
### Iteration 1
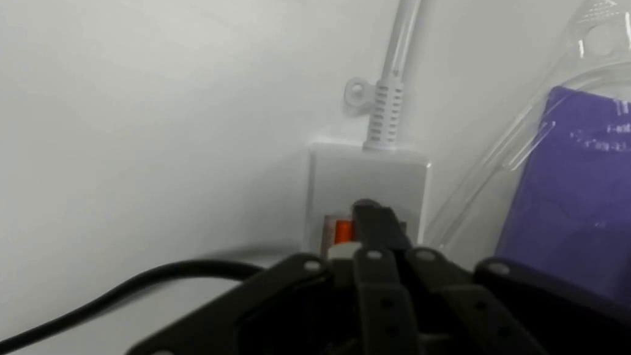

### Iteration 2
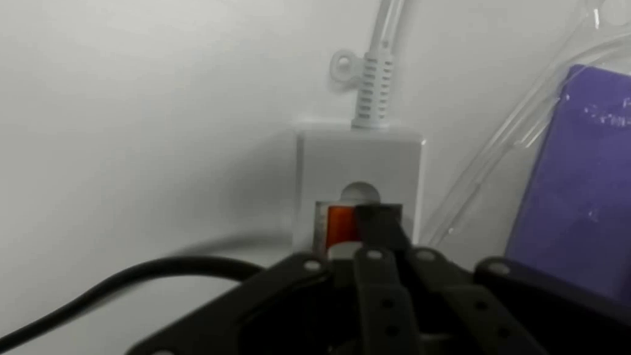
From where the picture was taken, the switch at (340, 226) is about 17.6 centimeters away.
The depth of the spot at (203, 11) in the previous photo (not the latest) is 20.2 centimeters.
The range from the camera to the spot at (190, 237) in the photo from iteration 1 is 21.8 centimeters.
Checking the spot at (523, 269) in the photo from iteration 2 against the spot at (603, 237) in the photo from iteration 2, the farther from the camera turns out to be the spot at (603, 237) in the photo from iteration 2.
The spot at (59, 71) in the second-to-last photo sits 20.6 centimeters from the camera.
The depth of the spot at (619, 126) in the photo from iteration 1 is 21.0 centimeters.
